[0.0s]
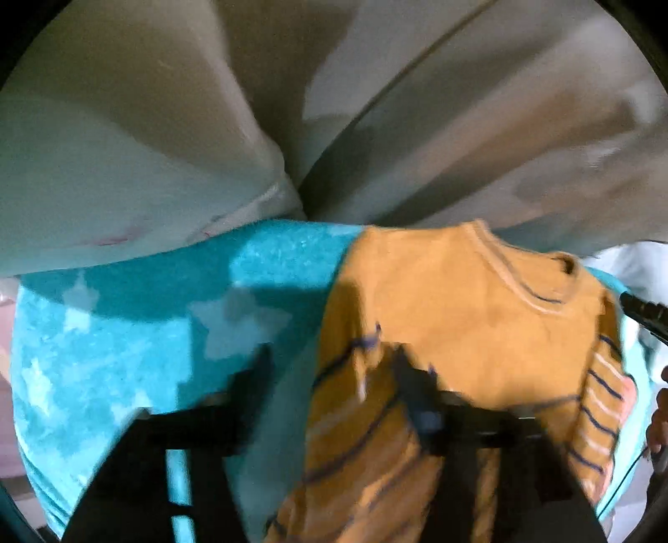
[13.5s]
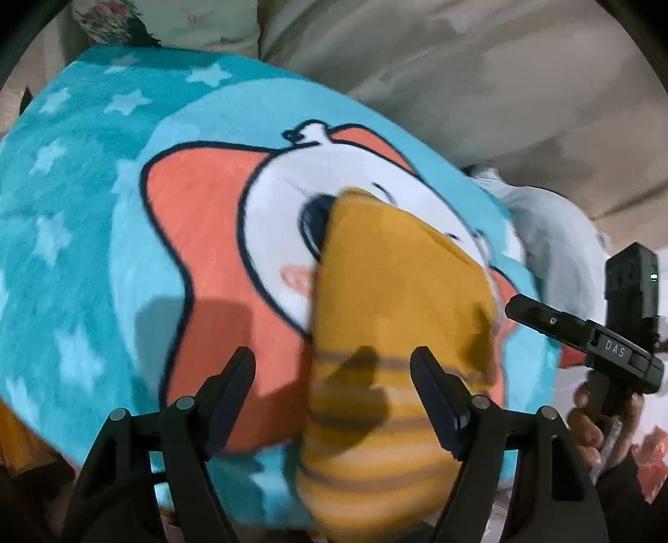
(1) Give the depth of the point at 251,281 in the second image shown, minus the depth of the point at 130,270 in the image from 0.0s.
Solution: 5.7 centimeters.
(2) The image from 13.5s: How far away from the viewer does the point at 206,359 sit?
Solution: About 17.3 centimeters.
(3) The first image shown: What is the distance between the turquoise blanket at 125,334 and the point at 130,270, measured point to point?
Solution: About 4.6 centimeters.
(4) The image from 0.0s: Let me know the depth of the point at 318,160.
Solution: About 16.7 centimeters.
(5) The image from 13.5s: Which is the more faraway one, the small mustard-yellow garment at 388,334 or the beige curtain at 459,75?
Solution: The beige curtain.
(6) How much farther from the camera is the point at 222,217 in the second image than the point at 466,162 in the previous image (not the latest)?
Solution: 6.4 centimeters.
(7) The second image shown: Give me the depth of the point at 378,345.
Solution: About 17.3 centimeters.
